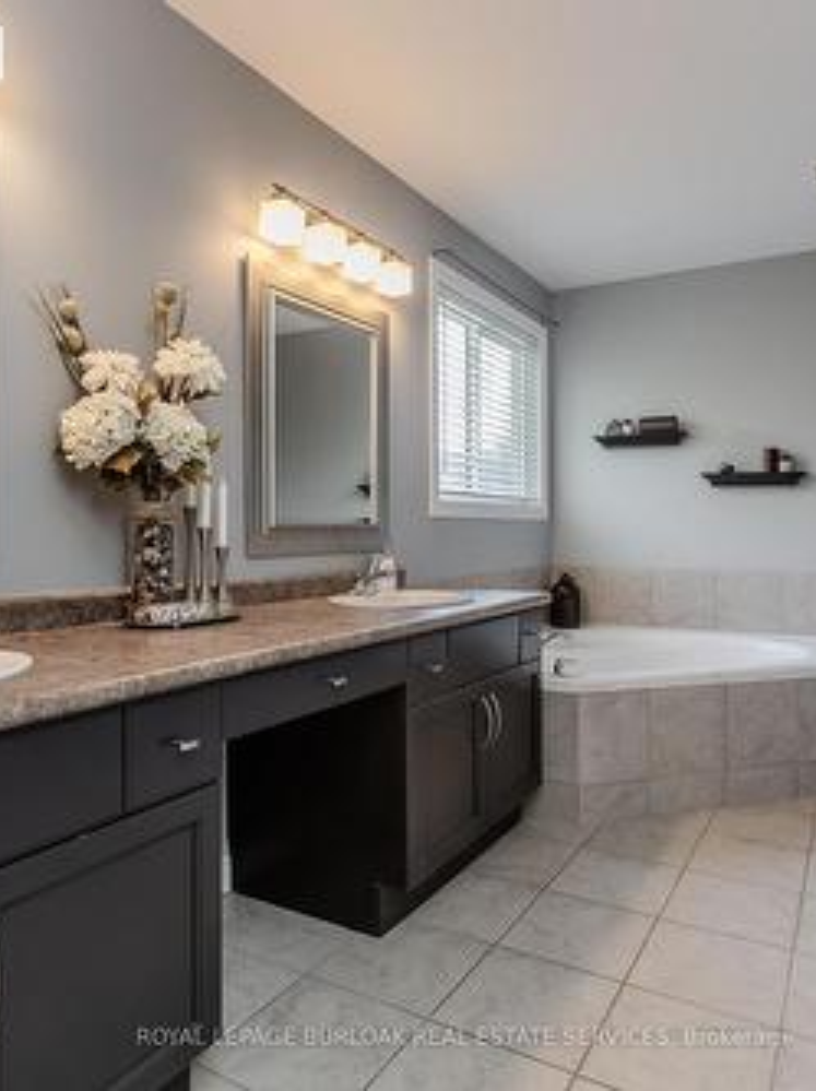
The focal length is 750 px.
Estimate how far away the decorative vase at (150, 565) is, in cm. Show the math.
Edges: (153, 500), (153, 605)
Actual size ≈ 24.6 cm
Apparent size = 605 − 500 = 105 px
Distance = focal length × actual size / apparent size = 750 × 24.6 / 105 = 175.7 cm
